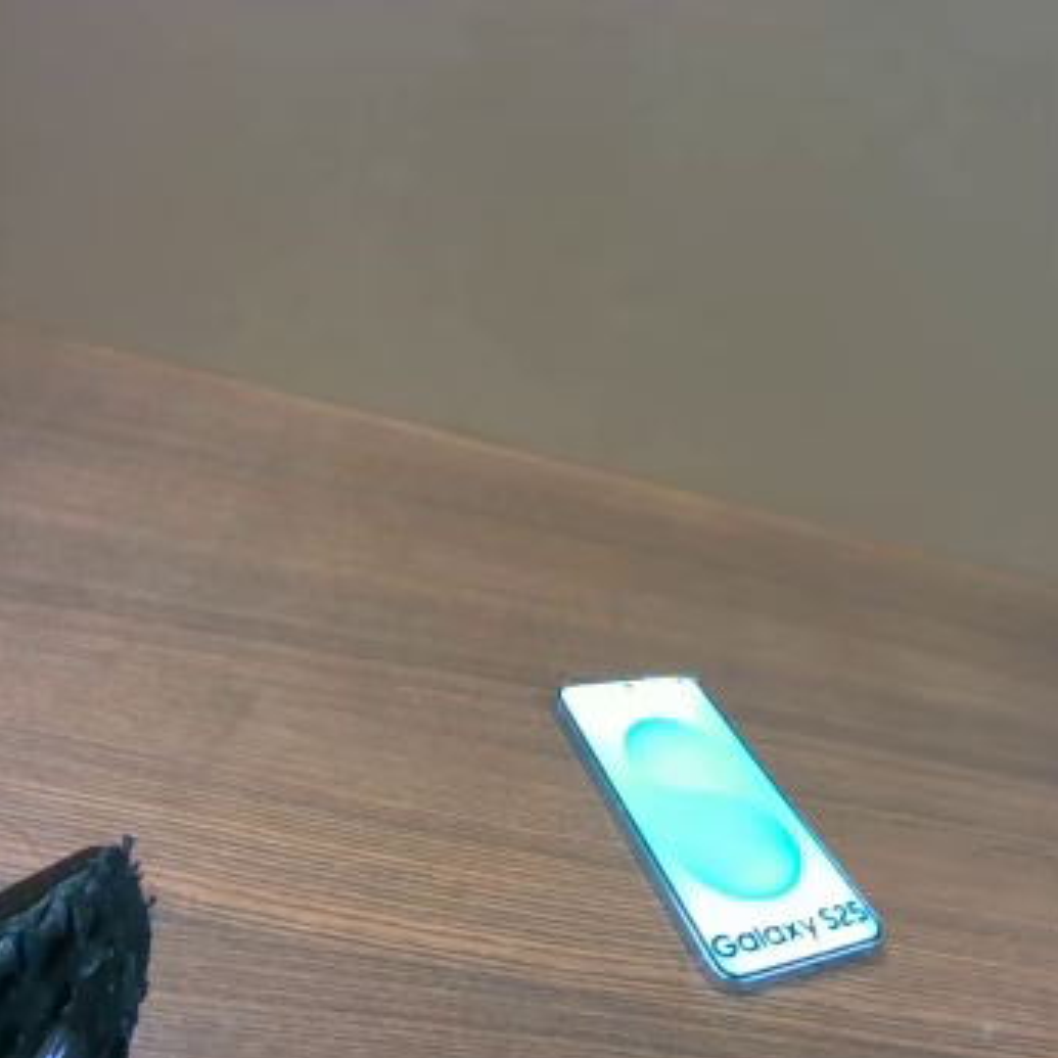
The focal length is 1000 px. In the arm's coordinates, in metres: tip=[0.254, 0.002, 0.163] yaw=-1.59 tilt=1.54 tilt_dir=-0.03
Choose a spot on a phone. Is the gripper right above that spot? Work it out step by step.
Phone: at (774, 918)
Going straight down, the gripper lands: below the picture
Gap right in the picture ~ 0.096 m
Gap up in the picture ~ 0.167 m
Picture right, in the arm's axes = (cos(yaw), sin(yaw)) = (cos(-1.59), sin(-1.59)) = (-0.019, -1.000)
Picture up, in the arm's axes = (-sin(yaw), cos(yaw)) = (1.000, -0.019)
Move = gap right * picture right + gap up * picture up = 0.096 * (-0.019, -1.000) + 0.167 * (1.000, -0.019) = (0.165, -0.099) m
New position = tip + move = (0.254, 0.002) + (0.165, -0.099) = (0.419, -0.097) m
Distance to move = sqrt(0.165**2 + (-0.099)**2) = 0.192 m
Lined up (within 0.02 m)? 0.192 >= 0.02, so no
